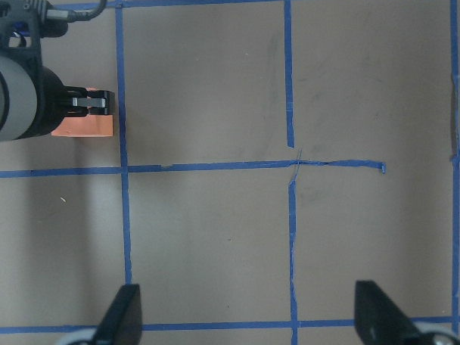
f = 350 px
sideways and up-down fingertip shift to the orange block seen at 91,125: 179 mm to the left / 76 mm up
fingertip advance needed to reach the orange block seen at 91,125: 298 mm
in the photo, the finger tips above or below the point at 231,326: above
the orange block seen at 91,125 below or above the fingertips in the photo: above
